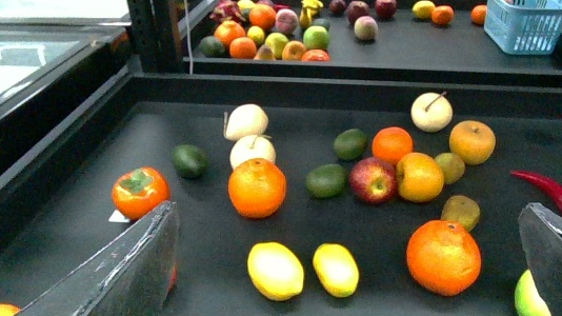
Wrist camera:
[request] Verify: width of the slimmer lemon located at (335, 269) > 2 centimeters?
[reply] Yes
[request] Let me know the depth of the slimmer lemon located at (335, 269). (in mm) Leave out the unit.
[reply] 578
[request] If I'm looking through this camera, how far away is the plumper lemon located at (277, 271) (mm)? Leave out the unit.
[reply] 565
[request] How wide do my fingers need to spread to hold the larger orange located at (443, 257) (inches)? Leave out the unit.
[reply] 4
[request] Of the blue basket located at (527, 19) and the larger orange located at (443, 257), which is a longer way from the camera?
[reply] blue basket
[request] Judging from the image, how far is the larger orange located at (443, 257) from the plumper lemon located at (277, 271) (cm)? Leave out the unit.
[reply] 22
